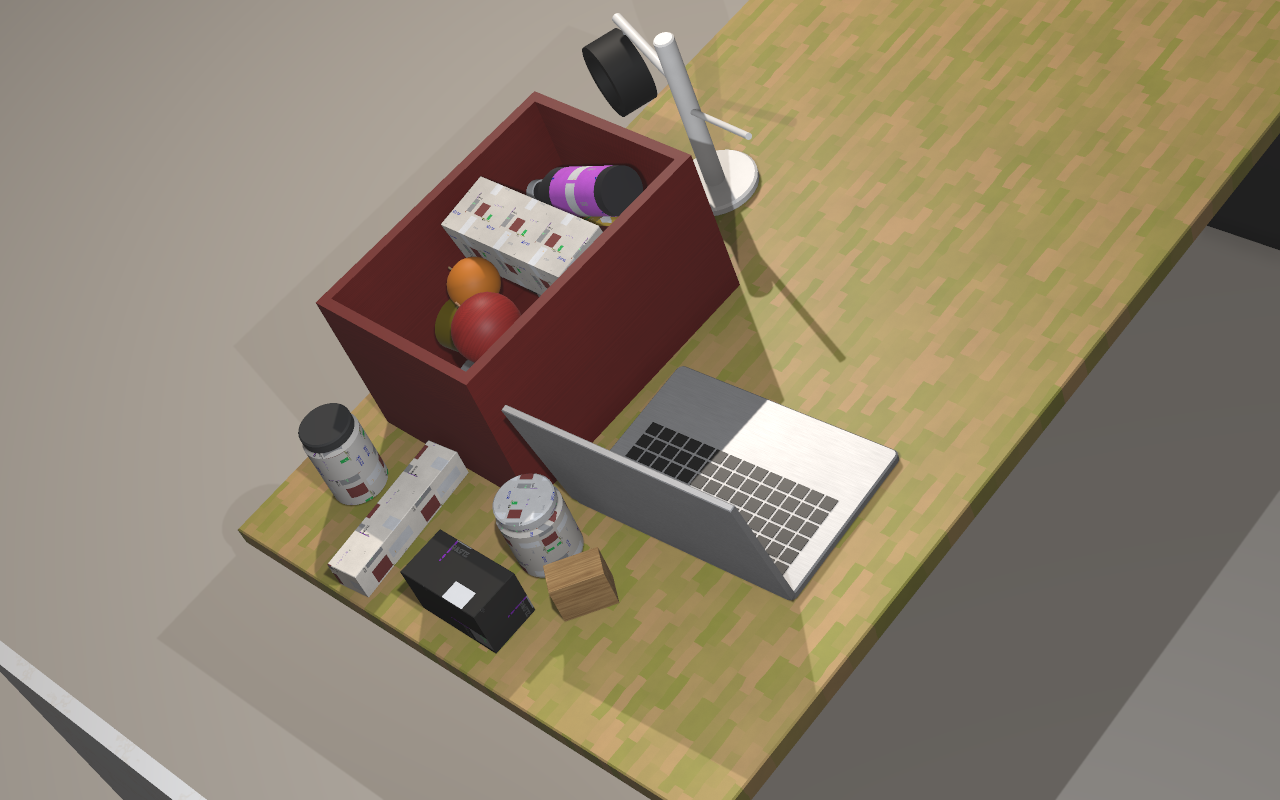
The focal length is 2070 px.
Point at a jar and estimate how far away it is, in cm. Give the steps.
Location: (343, 454)
Edge pixels: (313, 409), (372, 497)
Span in the image = √((372 - 313)² + (497 - 409)²) = 106 px
Actual span ≈ 12.7 cm
Distance from the camera = focal length · actual span / span in the image = 2070 · 12.7 / 106 = 248.0 cm
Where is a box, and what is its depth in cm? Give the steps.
Location: (468, 590)
Edge pixels: (414, 556), (521, 623)
Span in the image = √((521 - 414)² + (623 - 556)²) = 126 px
Actual span ≈ 13.9 cm
Distance from the camera = focal length · actual span / span in the image = 2070 · 13.9 / 126 = 228.4 cm
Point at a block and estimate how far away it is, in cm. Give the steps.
Location: (580, 584)
Edge pixels: (550, 595), (611, 573)
Span in the image = √((611 - 550)² + (595 - 573)²) = 65 px
Actual span ≈ 7.0 cm
Distance from the camera = focal length · actual span / span in the image = 2070 · 7.0 / 65 = 222.9 cm
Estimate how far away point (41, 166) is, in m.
4.454
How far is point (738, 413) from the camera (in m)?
2.357
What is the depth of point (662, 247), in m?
2.370
